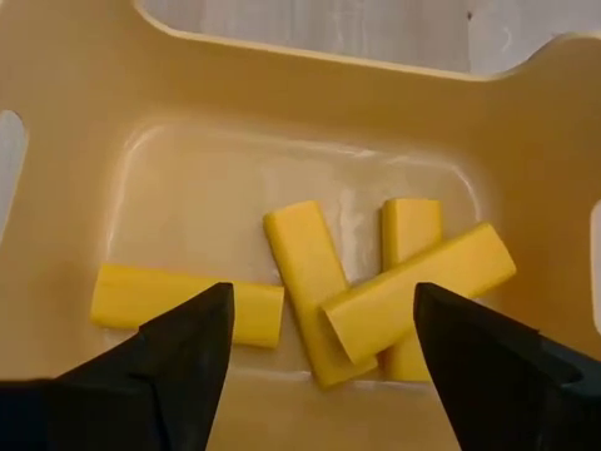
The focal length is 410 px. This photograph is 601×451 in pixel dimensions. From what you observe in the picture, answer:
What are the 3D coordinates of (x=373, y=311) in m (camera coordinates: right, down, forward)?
(0.027, 0.031, 0.149)

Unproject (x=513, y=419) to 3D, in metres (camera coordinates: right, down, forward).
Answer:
(0.036, 0.032, 0.068)

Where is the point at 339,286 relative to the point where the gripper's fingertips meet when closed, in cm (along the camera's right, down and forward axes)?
(0.8, 0.5, 5.3)

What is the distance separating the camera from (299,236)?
16.5 cm

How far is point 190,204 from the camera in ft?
0.582

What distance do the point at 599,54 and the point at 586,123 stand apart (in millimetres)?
22

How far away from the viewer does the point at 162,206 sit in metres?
0.176

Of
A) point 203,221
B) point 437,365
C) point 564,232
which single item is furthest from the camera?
point 203,221

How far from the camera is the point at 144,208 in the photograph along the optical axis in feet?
0.575

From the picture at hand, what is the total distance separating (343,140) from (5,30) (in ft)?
0.424

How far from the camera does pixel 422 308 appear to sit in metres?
0.102

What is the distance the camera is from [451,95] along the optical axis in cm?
15.8

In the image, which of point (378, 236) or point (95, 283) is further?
point (378, 236)

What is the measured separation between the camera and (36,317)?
0.468ft

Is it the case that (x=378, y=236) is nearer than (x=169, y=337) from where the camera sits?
No

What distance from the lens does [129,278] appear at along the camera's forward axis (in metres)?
0.155

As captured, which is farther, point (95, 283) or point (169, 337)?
point (95, 283)

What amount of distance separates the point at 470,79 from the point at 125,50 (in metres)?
0.127

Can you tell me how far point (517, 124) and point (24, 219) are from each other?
188 millimetres

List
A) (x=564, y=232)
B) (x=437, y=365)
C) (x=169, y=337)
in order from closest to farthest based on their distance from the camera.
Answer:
(x=169, y=337), (x=437, y=365), (x=564, y=232)

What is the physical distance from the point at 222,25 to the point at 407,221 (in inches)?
5.25

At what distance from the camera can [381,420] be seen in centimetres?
15.9

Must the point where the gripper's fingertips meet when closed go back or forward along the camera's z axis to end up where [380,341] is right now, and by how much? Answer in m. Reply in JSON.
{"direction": "forward", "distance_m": 0.038}

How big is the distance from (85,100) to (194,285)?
3.18 inches

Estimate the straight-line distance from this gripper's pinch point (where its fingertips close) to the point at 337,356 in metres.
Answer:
0.058

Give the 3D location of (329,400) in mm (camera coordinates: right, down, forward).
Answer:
(12, 70, 162)

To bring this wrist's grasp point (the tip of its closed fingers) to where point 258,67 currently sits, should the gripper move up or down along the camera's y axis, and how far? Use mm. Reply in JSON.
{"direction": "up", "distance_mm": 79}
